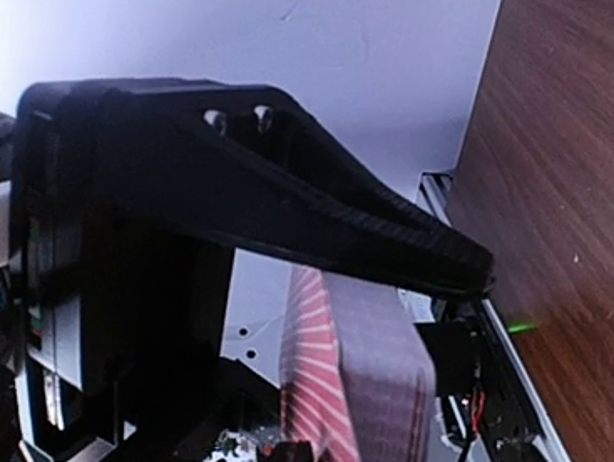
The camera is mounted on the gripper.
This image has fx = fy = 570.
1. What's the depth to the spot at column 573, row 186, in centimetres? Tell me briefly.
32.7 cm.
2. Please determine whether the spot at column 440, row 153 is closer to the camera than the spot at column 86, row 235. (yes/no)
no
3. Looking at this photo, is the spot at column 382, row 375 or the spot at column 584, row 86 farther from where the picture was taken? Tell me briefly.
The spot at column 584, row 86 is deeper.
